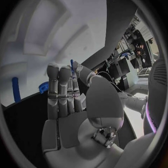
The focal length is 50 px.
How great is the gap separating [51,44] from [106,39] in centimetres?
18.8

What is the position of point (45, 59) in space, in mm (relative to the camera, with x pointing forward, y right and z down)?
(86, -92, -47)

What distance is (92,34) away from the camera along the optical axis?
9.8 centimetres

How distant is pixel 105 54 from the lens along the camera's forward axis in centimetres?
33.1

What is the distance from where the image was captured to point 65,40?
7.8 centimetres

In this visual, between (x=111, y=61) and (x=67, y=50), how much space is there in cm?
116.3

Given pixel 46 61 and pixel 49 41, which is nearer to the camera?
pixel 49 41

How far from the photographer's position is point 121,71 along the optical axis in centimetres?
85.7

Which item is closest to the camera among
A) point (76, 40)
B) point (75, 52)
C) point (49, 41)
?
point (49, 41)

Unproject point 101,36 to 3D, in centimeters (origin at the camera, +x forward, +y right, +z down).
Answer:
(12.1, 5.9, -12.3)

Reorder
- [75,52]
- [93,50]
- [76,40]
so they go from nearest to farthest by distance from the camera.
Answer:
[76,40] → [75,52] → [93,50]

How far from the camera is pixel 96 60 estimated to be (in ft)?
1.19

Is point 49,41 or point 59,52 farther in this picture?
point 59,52

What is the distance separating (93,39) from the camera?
0.384 ft

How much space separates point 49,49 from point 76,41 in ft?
0.21

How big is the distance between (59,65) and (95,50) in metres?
0.16

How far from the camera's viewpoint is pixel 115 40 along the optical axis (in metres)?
0.17

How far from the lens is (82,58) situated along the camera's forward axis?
7.79 inches

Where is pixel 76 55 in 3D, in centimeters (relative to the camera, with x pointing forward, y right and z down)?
(15.5, -2.4, -8.0)

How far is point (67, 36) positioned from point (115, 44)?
299 mm

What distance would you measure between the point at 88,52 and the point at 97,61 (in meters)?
0.25

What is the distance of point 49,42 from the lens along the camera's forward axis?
0.06 metres
